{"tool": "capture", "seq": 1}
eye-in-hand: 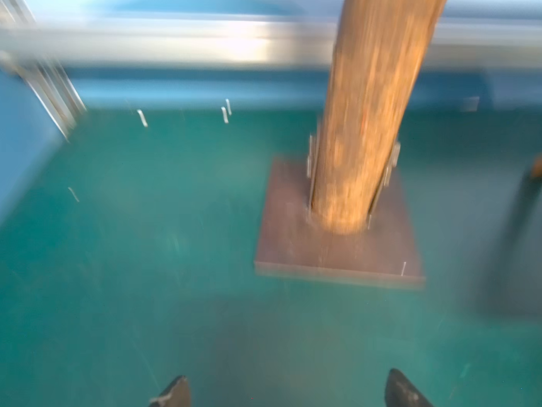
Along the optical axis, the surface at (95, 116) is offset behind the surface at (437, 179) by 0.079 m.
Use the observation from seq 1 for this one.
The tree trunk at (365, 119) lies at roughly 0.159 m from the camera.
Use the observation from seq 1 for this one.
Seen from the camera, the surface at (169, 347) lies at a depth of 0.176 m.
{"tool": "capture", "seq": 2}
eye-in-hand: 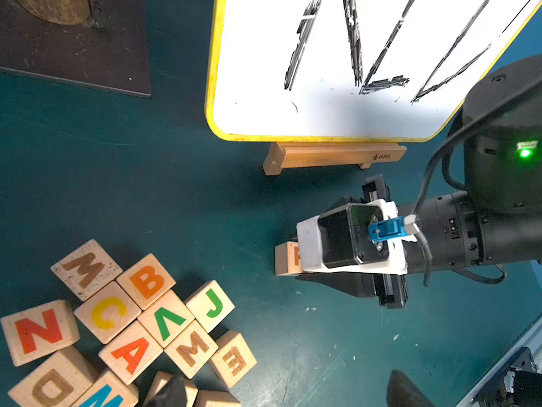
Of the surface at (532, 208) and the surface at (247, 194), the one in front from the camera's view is the surface at (532, 208).
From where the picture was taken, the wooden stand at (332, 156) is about 0.282 m away.
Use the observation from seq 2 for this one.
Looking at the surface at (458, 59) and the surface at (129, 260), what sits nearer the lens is the surface at (129, 260).
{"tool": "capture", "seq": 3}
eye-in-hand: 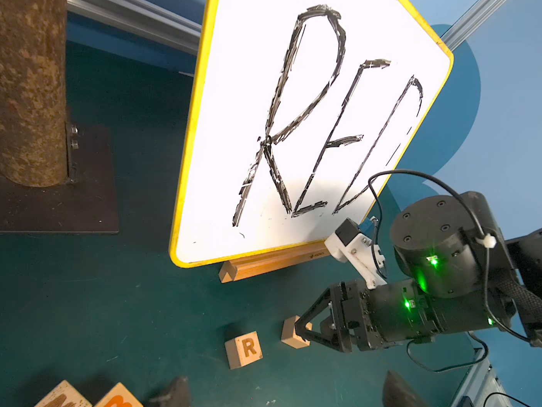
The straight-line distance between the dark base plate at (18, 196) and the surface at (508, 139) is 0.902 m.
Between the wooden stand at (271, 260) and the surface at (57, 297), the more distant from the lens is the wooden stand at (271, 260).
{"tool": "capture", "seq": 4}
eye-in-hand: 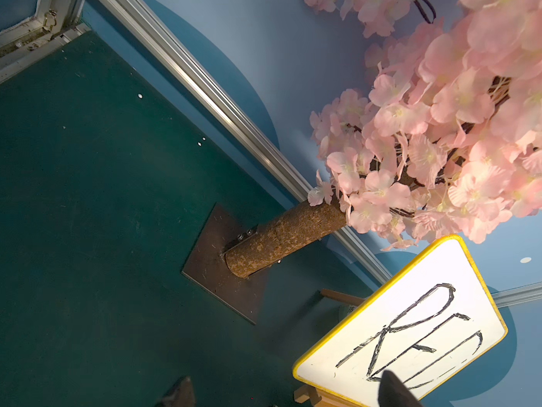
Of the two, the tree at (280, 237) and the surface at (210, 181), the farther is the surface at (210, 181).
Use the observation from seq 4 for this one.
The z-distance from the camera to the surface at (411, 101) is 0.199 m.
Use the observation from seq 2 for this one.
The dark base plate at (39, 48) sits 0.234 m from the camera.
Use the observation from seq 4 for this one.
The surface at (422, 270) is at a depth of 0.303 m.
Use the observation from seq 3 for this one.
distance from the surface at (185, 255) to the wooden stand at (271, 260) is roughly 0.111 m
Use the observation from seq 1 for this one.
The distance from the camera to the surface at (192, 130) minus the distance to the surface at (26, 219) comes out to 0.085 m.
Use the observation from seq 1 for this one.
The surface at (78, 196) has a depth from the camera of 0.269 m.
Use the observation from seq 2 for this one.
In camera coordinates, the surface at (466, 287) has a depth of 0.416 m.
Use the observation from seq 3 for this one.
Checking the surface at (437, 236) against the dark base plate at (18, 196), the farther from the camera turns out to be the dark base plate at (18, 196).
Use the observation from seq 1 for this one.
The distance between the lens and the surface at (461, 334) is 0.177 m.
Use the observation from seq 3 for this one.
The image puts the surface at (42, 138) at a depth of 0.234 m.
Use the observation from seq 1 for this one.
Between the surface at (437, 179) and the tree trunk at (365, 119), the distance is 0.179 m.
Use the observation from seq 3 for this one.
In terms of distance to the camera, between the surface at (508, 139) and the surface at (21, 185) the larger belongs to the surface at (508, 139).
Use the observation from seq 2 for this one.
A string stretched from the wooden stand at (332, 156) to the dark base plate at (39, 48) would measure 0.267 m.
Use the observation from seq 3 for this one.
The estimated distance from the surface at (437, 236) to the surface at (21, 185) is 0.383 m.
